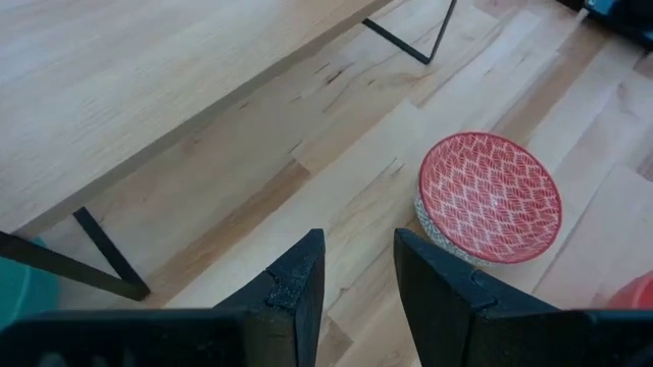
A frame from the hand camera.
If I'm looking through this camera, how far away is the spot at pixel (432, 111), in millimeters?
approx. 391 millimeters
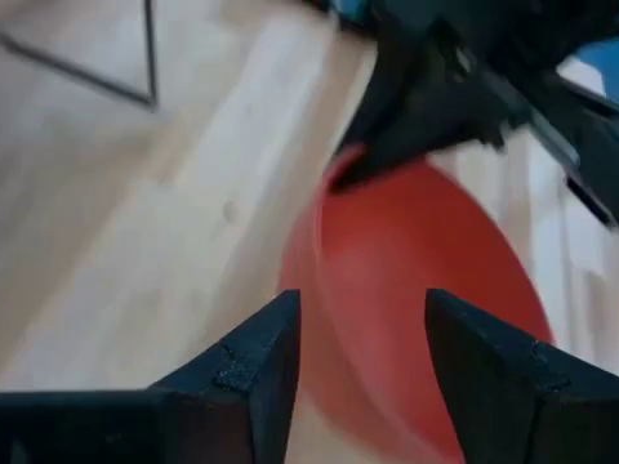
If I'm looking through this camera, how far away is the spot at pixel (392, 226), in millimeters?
approx. 243 millimeters
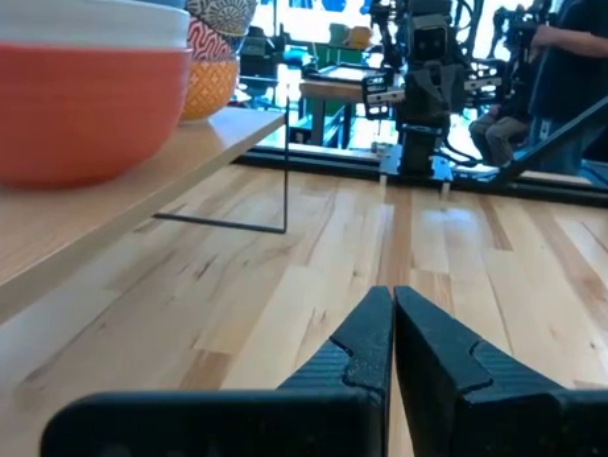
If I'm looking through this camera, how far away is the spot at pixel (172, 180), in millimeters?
approx. 265 millimeters
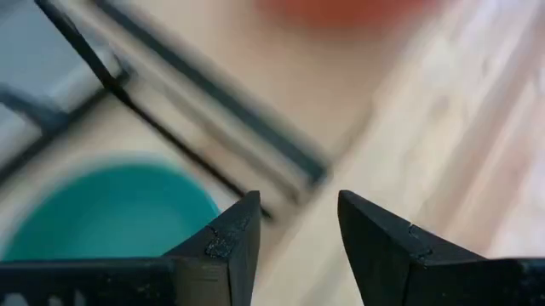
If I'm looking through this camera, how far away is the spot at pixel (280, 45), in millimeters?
approx. 358 millimeters
